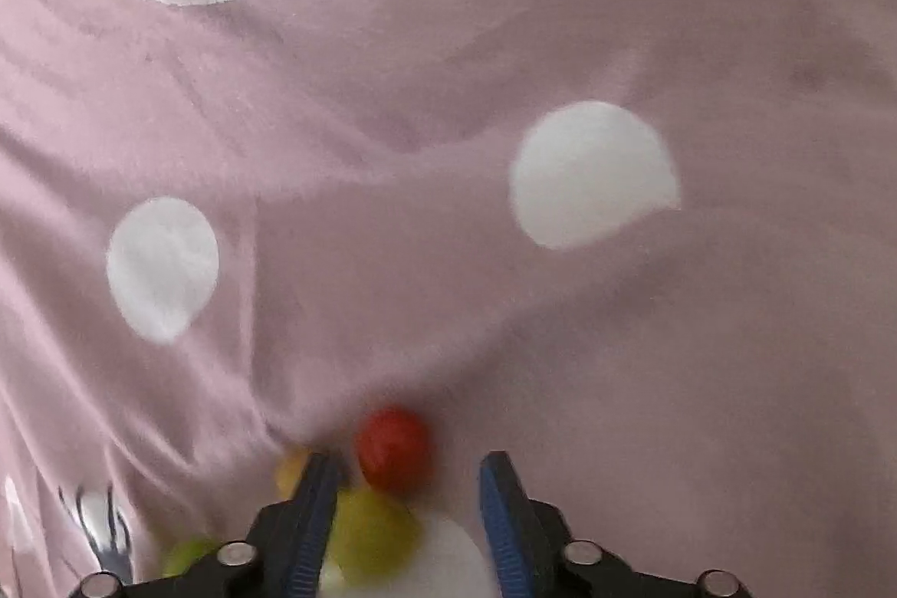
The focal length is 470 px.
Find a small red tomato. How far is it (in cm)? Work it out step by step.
Location: (394, 448)
Endpoints: (352, 447), (434, 455)
Size in pixels = √((434 − 352)² + (455 − 447)²) = 82 px
Actual size ≈ 2.8 cm
Depth = focal length × actual size / size in pixels = 470 × 2.8 / 82 = 16.0 cm
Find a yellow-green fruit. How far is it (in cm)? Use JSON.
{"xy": [375, 535], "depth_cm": 13.6}
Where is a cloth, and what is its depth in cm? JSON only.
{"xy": [488, 48], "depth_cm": 13.9}
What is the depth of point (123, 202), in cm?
19.8
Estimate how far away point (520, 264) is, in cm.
16.0
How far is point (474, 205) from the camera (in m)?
0.182
